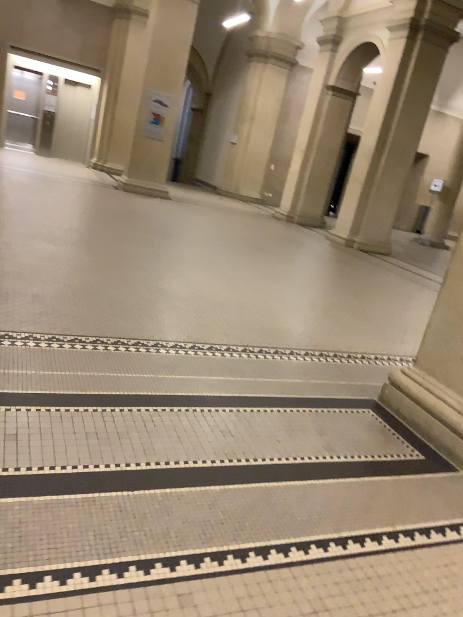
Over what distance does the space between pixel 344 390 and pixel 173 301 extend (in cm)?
160

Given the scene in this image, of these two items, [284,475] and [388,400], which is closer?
[284,475]

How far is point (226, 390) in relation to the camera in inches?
112

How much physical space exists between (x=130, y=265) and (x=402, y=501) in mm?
3373

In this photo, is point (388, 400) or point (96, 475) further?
point (388, 400)

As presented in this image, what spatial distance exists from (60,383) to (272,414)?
109cm

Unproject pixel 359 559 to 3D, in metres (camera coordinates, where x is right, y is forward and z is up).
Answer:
(0.45, 1.79, -0.90)

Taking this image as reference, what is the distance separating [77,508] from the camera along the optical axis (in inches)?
67.1

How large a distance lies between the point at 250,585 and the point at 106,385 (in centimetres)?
130

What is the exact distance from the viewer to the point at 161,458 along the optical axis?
6.84 feet

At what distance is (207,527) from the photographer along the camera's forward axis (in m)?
1.76

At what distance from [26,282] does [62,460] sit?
223 centimetres

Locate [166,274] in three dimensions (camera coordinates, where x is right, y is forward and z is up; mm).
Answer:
(-603, 4820, 253)

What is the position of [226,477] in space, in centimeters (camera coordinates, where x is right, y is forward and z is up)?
(-2, 207, -71)

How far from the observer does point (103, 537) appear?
5.28 ft

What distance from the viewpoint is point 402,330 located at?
484 centimetres

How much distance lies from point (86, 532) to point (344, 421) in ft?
5.29

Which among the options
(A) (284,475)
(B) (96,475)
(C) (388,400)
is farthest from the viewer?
(C) (388,400)

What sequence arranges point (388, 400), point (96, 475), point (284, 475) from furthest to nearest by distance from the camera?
point (388, 400) > point (284, 475) > point (96, 475)

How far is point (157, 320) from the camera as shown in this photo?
366 centimetres

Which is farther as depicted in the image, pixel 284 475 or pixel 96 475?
pixel 284 475

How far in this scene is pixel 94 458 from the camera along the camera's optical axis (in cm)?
198

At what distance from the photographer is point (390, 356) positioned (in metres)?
3.99
